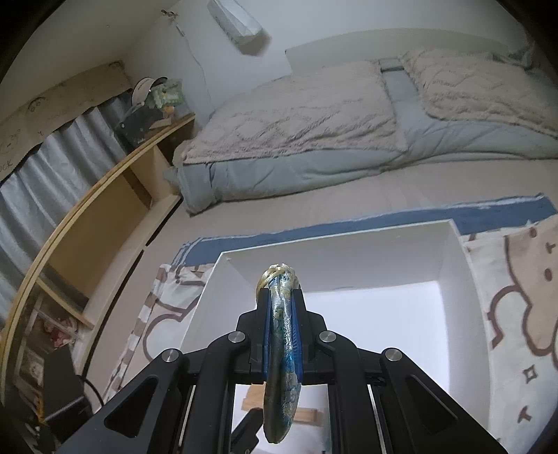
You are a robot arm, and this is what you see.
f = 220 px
Q: depth of the spot at pixel (257, 121)
Measure in centimeters.
A: 57.9
Q: At what distance from the camera does the spot at pixel (418, 101) appear? Measure in centimeters.
A: 45.6
Q: Not the pixel distance, the real one: how far is the spot at pixel (188, 219) from the spot at pixel (258, 81)? Measure in centimeters.
A: 67.4
Q: Of the two, the spot at pixel (258, 81) and the spot at pixel (366, 359), which is closest to the camera?
A: spot at pixel (366, 359)
Q: Please verify whether the lens is less than 60 cm from the spot at pixel (304, 279). Write 1 for yes and 0 for no.
A: 1
